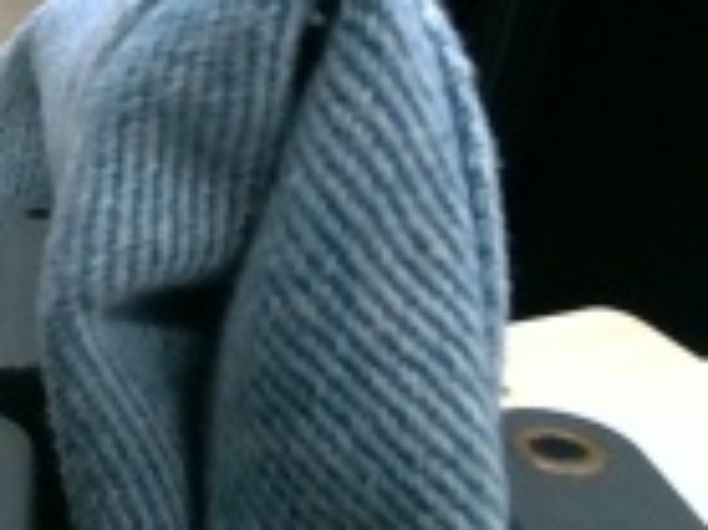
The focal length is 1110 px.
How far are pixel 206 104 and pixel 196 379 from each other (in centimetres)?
1.9

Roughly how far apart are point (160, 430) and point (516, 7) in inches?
61.14

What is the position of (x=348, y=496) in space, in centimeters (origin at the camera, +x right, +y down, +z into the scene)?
(-0.1, 1.4, 7.0)

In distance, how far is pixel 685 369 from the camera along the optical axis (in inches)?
30.63

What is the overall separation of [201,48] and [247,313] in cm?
1.7

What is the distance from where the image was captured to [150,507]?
7.3 centimetres

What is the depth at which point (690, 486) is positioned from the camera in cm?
66.2

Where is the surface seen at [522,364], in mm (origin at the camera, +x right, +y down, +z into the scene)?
(104, 64, 771)

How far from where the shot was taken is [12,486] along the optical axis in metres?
0.07

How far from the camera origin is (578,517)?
76 millimetres

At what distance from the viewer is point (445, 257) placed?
2.75 inches

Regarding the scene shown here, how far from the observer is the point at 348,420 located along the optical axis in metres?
0.07

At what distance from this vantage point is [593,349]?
808mm

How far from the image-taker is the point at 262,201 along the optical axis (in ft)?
0.24

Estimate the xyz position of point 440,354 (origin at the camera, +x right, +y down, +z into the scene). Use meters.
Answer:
(0.005, 0.005, 0.070)
